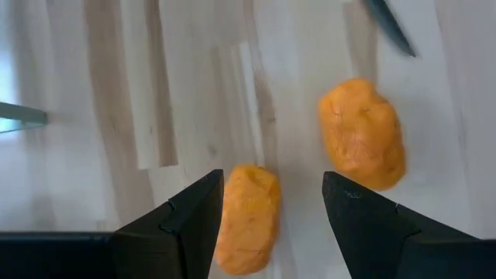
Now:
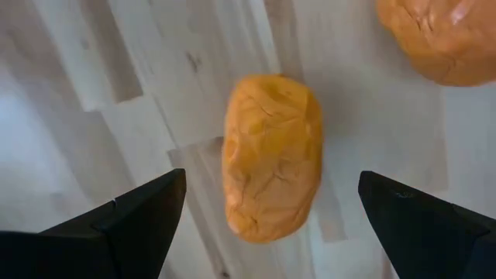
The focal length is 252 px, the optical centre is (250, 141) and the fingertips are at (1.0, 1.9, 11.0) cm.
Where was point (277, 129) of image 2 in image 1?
[251, 199]
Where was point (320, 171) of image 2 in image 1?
[277, 230]
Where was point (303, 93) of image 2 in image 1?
[270, 179]
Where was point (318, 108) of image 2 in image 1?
[279, 190]
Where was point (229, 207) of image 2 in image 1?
[216, 244]
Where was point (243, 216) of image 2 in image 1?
[224, 252]
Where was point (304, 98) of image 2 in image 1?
[270, 182]
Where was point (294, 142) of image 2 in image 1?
[260, 208]
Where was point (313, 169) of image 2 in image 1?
[270, 226]
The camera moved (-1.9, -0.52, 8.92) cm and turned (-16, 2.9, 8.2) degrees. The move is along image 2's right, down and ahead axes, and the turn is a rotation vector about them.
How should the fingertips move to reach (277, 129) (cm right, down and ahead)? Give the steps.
Same point in image 1: (251, 199)
Lens distortion: small
With the camera's turn undone = (251, 199) rotated by (16, -2.9, -8.2) degrees = (241, 128)
Shift in x = 241 − 277 = -36 px
Pixels from centre = 241 − 250 = -9 px
Depth = (focal length × move right − pixels from centre × move ahead) / shift = (252 × (-1.9) − (-9) × 8.92) / (-36) = (-478.8 − (-80.28)) / (-36) = -398.52 / (-36) = 11.1 cm
Right of the camera = (x − centre x) × depth / focal length = (277 − 250) × 11.1 / 252 = 1.2 cm
Down from the camera = (y − centre y) × depth / focal length = (129 − 141) × 11.1 / 252 = -0.5 cm
Offset = (right, down, depth) − fingertips = (1.2, -0.5, 11.1) − (1.0, 1.9, 11.0) = (0.2, -2.4, 0.1) cm
Would closing now pinch that exact spot? no
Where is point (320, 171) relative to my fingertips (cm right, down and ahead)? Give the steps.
Same point in image 1: (277, 230)
Lens distortion: small
With the camera's turn undone = (277, 230) rotated by (16, -2.9, -8.2) degrees = (270, 153)
Shift in x = 270 − 320 = -50 px
Pixels from centre = 270 − 250 = 20 px
Depth = (focal length × move right − pixels from centre × move ahead) / shift = (252 × (-1.9) − 20 × 8.92) / (-50) = (-478.8 − 178.4) / (-50) = -657.2 / (-50) = 13.1 cm
Right of the camera = (x − centre x) × depth / focal length = (320 − 250) × 13.1 / 252 = 3.6 cm
Down from the camera = (y − centre y) × depth / focal length = (171 − 141) × 13.1 / 252 = 1.6 cm
Offset = (right, down, depth) − fingertips = (3.6, 1.6, 13.1) − (1.0, 1.9, 11.0) = (2.6, -0.3, 2.1) cm
Would closing now pinch that exact spot? no
